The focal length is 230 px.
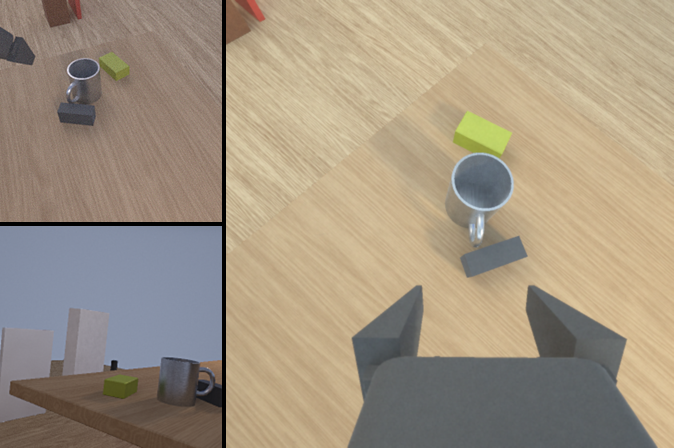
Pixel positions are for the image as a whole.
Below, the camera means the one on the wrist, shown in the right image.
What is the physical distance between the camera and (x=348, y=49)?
136.3 centimetres

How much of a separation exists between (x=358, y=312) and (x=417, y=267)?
0.312ft

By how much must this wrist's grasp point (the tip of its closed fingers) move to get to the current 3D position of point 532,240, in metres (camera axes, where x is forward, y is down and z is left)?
(0.221, -0.017, -0.114)

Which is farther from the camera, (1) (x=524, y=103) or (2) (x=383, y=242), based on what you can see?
(1) (x=524, y=103)

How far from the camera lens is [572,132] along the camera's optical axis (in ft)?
1.384

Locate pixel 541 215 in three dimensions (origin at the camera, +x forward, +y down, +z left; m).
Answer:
(0.371, -0.014, -0.147)

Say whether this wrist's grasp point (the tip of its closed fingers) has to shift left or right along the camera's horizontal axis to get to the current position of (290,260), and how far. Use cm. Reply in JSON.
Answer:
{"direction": "left", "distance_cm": 22.9}

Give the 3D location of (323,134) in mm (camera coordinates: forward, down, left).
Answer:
(1202, -465, 656)

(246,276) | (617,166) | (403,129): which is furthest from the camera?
(617,166)

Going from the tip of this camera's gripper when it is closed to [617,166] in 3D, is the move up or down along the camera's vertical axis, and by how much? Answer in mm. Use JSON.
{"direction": "up", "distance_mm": 146}

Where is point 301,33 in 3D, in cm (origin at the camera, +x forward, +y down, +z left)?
(135.5, -112.0, 87.1)

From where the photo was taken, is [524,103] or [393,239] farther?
[524,103]

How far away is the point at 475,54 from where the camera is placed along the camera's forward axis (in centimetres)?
44.5

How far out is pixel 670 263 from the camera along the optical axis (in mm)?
376

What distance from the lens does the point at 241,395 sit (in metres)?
0.266

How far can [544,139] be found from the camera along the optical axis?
16.18 inches

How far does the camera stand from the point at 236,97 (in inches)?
47.20

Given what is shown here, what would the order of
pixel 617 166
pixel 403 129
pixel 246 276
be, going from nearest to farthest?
1. pixel 246 276
2. pixel 403 129
3. pixel 617 166

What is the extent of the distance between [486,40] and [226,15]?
1.437 m

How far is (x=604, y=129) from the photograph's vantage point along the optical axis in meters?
1.432

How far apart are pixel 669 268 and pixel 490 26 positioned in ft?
5.999

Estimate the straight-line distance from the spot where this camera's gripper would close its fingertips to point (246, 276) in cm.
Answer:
32.3

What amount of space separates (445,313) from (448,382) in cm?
26.2

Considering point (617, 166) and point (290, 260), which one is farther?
point (617, 166)

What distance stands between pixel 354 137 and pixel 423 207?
1074 millimetres

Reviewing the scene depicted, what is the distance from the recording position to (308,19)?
1387 millimetres

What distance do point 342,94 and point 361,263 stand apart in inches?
51.88
